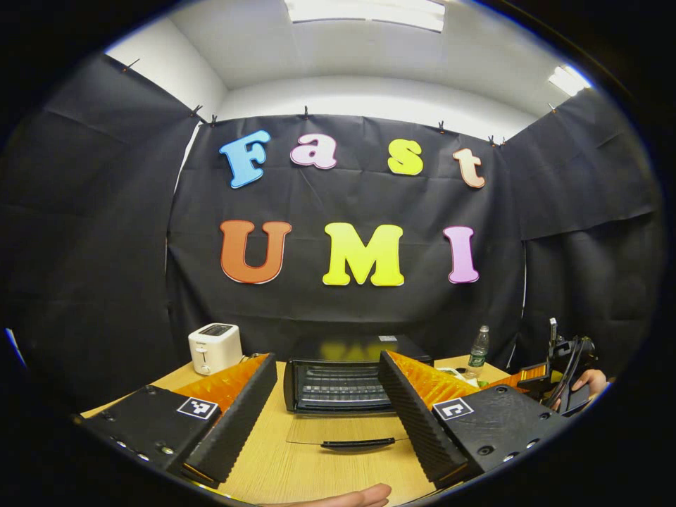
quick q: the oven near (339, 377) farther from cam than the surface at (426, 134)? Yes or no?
no
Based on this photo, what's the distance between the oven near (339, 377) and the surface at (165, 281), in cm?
Close to 80 centimeters.
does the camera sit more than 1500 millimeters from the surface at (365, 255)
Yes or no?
no
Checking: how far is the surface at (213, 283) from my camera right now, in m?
Looks like 0.80 meters.
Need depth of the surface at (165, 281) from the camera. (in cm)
I'd estimate 73 centimeters.
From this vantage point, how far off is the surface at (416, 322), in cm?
The surface at (416, 322) sits about 81 centimeters away.
